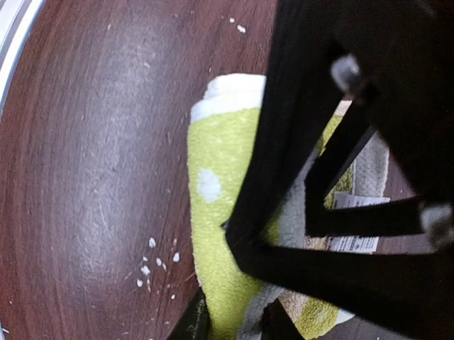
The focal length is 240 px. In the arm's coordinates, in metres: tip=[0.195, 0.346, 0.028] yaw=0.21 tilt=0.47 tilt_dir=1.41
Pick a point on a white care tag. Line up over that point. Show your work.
White care tag: pixel (345, 244)
Spot straight below the gripper: (234, 297)
Gap right in the picture ≈ 0.059 m
Gap up in the picture ≈ 0.015 m
Picture right, in the arm's axes = (cos(yaw), sin(yaw)) = (cos(0.21), sin(0.21)) = (0.978, 0.208)
Picture up, in the arm's axes = (-sin(yaw), cos(yaw)) = (-0.208, 0.978)
Move = gap right × picture right + gap up × picture up = 0.059 × (0.978, 0.208) + 0.015 × (-0.208, 0.978) = (0.055, 0.027) m
New position = tip + move = (0.195, 0.346) + (0.055, 0.027) = (0.250, 0.373) m
Length of the move = √(0.055² + 0.027²) = 0.061 m
Already lined up (within 0.02 m)? 0.061 ≥ 0.02, so no
